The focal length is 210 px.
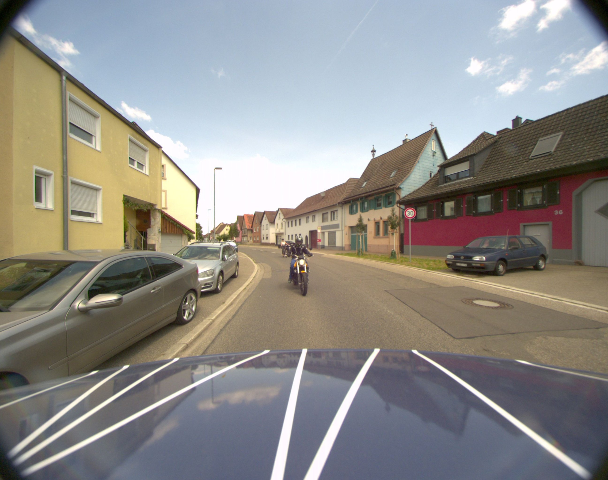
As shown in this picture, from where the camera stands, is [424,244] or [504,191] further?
[424,244]

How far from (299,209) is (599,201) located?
35.9 metres

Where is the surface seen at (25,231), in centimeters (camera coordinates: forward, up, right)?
(577, 29, -756)

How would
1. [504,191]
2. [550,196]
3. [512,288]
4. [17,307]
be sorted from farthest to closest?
1. [504,191]
2. [550,196]
3. [512,288]
4. [17,307]

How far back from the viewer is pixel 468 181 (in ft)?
44.0

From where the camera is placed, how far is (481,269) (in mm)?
7406

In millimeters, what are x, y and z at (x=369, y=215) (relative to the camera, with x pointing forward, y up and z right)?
(22475, 2861, 6741)

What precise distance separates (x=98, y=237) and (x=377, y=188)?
20.9 meters

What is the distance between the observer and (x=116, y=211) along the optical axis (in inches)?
354

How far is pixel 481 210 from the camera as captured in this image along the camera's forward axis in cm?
1289

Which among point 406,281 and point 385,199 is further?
point 385,199

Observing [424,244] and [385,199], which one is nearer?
[424,244]

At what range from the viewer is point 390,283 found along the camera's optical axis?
7.63 metres

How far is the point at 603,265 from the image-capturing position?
8880mm

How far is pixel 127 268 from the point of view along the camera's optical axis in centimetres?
297

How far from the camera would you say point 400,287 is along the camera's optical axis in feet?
23.2

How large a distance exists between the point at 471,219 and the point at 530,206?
259 cm

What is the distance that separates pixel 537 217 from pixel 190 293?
15.3 metres

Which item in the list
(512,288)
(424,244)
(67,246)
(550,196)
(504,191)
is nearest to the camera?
(512,288)

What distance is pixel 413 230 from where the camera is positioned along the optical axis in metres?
17.2

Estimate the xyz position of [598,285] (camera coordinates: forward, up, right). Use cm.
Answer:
(635, -128, 873)

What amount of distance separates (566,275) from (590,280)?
93 cm

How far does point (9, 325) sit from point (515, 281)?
1110 cm
